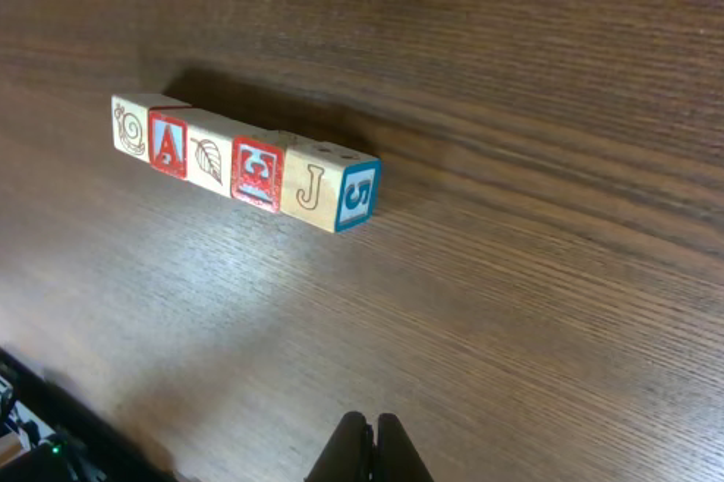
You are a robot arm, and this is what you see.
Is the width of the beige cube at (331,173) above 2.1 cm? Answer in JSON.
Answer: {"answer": true}
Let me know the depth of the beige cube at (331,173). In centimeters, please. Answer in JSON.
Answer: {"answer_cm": 19.3}
